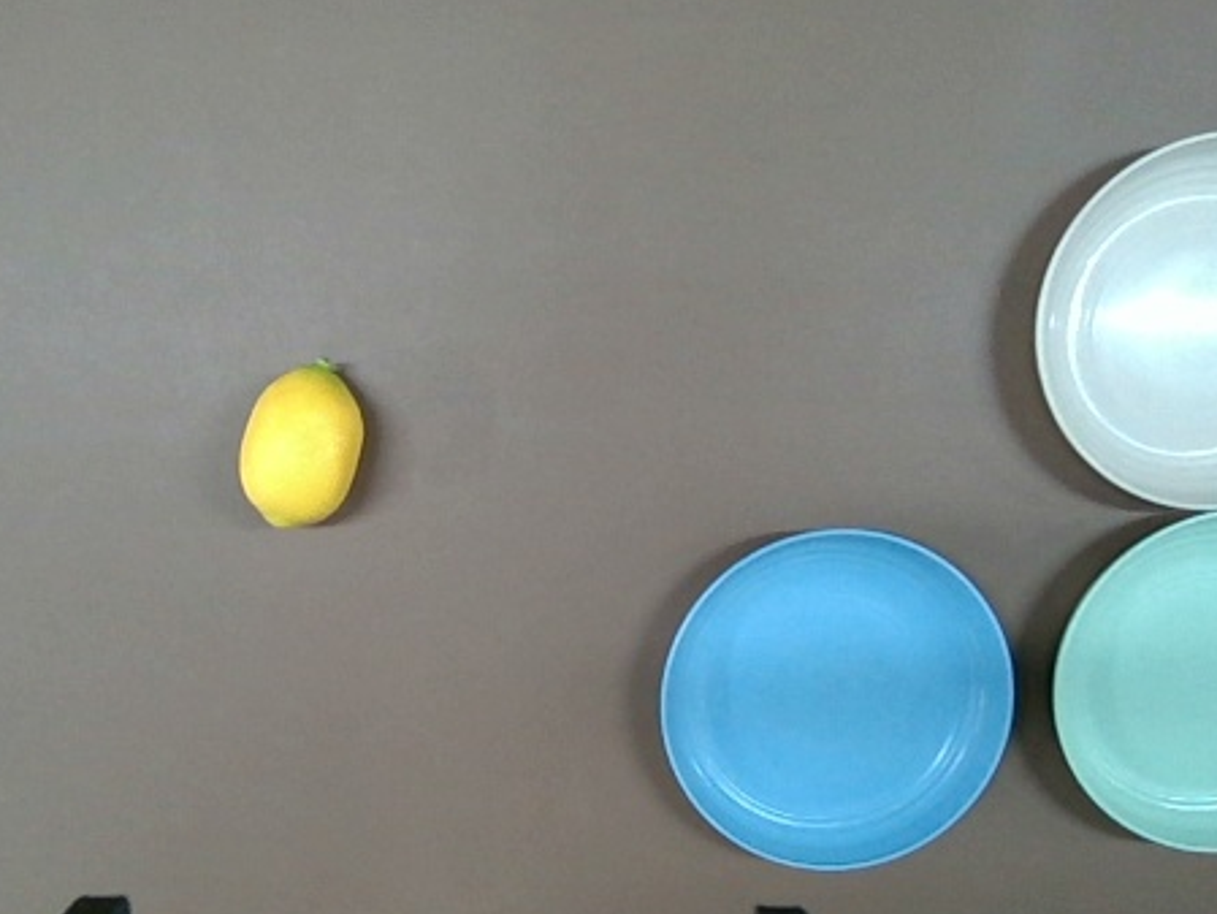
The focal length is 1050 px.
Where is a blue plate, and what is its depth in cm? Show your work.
Location: (836, 709)
Edges: (662, 699), (1012, 699)
Size in pixels = 1012 - 662 = 350 px
Physical size ≈ 19.6 cm
Distance from the camera = focal length * physical size / size in pixels = 1050 * 19.6 / 350 = 58.8 cm
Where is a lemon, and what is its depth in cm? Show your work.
Location: (304, 424)
Edges: (281, 527), (323, 359)
Size in pixels = sqrt((323 - 281)^2 + (527 - 359)^2) = 173 px
Physical size ≈ 9.4 cm
Distance from the camera = focal length * physical size / size in pixels = 1050 * 9.4 / 173 = 57.1 cm
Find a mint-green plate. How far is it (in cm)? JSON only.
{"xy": [1215, 654], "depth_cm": 59.3}
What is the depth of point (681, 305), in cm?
58.6
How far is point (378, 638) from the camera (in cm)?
62.1
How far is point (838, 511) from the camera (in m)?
0.60
